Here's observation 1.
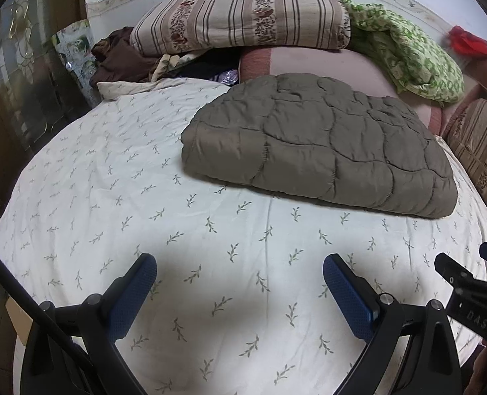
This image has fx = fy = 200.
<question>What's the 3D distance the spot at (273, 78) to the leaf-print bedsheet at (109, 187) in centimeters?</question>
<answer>roughly 41.6 cm</answer>
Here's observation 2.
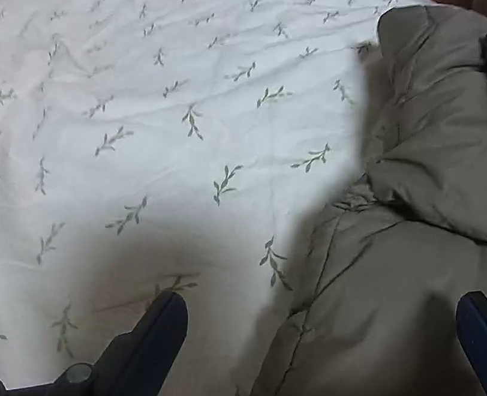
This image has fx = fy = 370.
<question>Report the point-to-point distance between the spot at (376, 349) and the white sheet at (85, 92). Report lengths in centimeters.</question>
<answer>roughly 26.1 cm</answer>
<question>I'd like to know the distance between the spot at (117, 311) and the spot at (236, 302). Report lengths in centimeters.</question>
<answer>roughly 5.6 cm</answer>
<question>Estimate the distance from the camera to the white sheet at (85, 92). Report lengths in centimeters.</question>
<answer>roughly 26.1 cm</answer>
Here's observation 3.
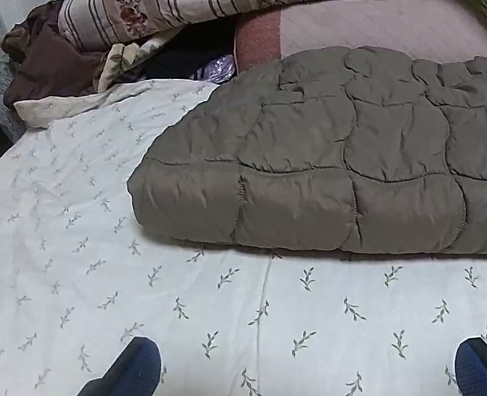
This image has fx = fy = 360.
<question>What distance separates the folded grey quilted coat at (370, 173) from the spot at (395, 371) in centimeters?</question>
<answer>roughly 16.9 cm</answer>
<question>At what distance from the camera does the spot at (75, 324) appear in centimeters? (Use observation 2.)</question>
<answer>roughly 15.3 cm</answer>
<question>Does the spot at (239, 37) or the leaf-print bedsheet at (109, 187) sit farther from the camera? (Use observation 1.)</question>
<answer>the spot at (239, 37)</answer>
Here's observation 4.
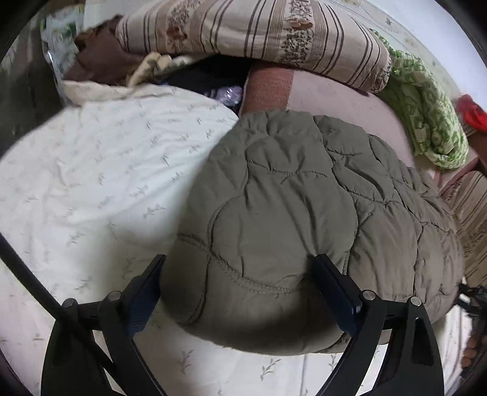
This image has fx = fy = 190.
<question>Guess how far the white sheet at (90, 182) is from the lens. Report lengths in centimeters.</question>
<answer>roughly 20.9 cm</answer>
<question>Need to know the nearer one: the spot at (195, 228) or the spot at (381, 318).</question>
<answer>the spot at (381, 318)</answer>
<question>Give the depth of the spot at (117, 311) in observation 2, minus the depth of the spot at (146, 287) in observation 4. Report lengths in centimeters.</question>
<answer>8.0 cm</answer>
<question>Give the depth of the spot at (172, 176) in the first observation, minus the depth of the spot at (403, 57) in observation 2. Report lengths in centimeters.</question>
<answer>13.5 cm</answer>
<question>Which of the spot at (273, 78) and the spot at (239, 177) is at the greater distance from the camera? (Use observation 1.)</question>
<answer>the spot at (273, 78)</answer>
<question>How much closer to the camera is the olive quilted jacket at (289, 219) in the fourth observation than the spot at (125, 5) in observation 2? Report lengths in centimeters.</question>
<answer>22.6 cm</answer>
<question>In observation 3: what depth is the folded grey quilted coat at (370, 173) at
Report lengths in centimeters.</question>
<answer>roughly 30.4 cm</answer>
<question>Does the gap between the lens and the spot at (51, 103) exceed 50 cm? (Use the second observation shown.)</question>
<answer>no</answer>
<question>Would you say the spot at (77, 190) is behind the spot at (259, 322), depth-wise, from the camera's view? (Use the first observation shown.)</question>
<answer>yes</answer>
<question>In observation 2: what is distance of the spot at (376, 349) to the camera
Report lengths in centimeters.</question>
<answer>roughly 11.1 cm</answer>
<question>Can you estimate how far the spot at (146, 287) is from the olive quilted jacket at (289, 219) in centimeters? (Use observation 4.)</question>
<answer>roughly 10.0 cm</answer>
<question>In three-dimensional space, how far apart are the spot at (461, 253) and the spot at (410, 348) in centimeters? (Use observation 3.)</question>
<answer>roughly 12.9 cm</answer>
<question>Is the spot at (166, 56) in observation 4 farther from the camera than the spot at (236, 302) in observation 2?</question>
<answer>yes</answer>
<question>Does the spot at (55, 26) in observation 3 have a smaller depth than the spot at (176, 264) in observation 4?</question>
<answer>no</answer>
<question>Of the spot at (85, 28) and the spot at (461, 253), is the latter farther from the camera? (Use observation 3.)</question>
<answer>no</answer>
